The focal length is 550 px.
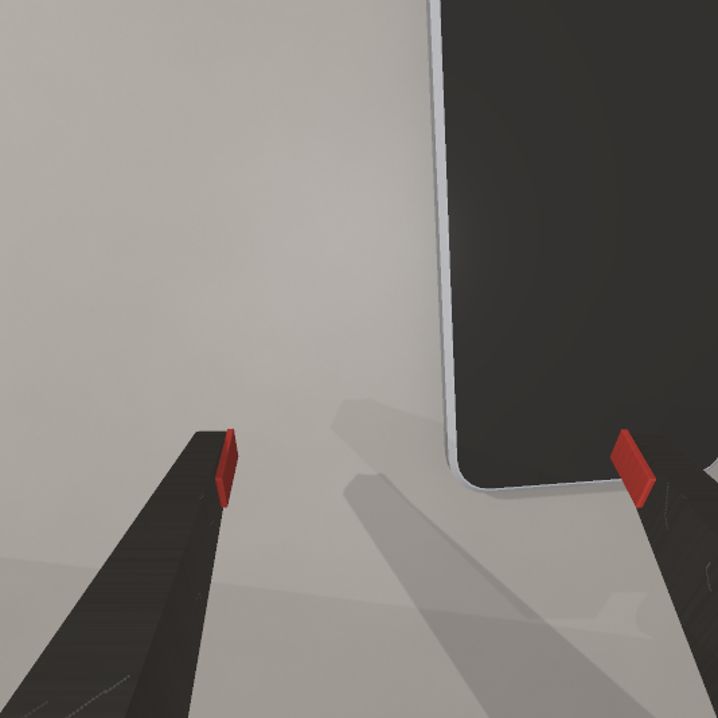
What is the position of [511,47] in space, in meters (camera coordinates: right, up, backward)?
(0.035, 0.070, -0.126)

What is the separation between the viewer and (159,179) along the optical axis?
137mm

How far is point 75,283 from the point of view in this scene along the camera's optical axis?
0.140 m

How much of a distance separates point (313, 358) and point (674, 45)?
11.1 cm

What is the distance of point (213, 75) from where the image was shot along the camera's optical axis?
133mm

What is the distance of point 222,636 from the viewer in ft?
0.523

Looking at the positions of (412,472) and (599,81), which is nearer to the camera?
(599,81)

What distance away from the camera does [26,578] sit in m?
0.154

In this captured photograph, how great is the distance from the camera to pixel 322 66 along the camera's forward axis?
0.438 ft

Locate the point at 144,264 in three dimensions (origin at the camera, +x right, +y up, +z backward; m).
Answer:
(-0.054, 0.024, -0.140)

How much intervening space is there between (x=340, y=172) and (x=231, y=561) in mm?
109

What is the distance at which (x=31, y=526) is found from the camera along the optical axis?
0.152 metres

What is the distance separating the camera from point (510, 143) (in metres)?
0.130

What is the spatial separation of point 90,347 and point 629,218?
13.8 centimetres

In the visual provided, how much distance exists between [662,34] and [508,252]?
5.8 cm
